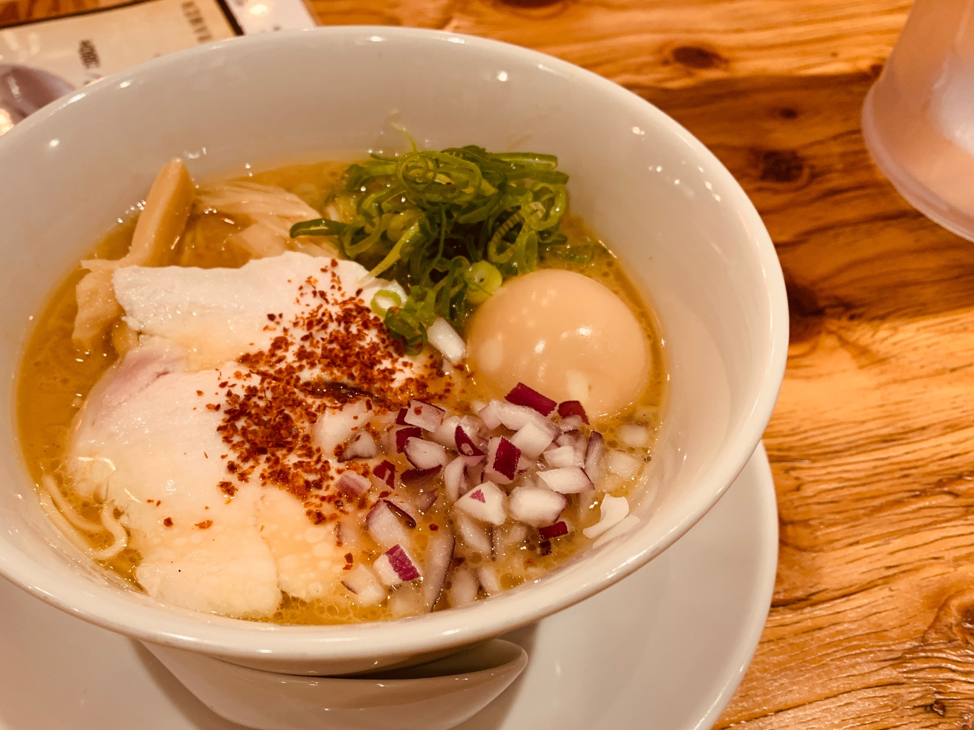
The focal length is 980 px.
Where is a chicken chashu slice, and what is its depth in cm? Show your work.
Pixel: (185, 494)
Edges: (101, 378), (281, 600)
Size in the image = sqrt((281 - 101)^2 + (600 - 378)^2) = 286 px
Real size: about 7.2 cm
Depth = focal length * real size / size in the image = 980 * 7.2 / 286 = 24.7 cm
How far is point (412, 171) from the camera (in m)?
0.273
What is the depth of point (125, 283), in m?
0.275
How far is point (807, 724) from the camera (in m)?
0.242
